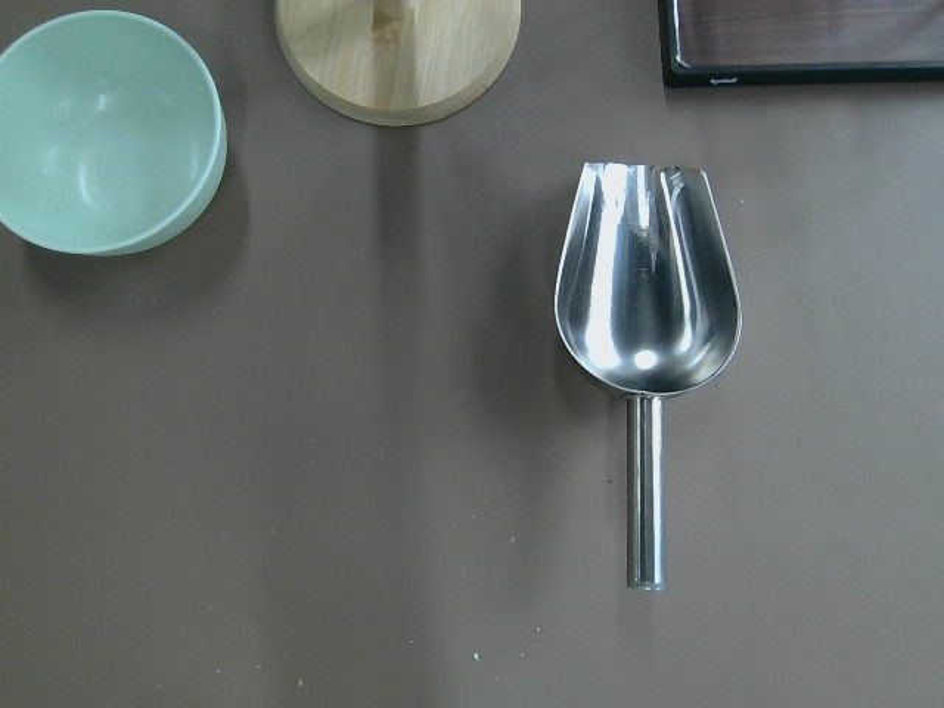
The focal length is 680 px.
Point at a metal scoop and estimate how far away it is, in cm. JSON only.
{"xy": [646, 309], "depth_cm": 37.4}
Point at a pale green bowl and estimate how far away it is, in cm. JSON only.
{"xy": [112, 126], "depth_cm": 40.3}
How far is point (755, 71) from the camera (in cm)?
40.7
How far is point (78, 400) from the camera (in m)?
0.395
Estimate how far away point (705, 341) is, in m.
0.362
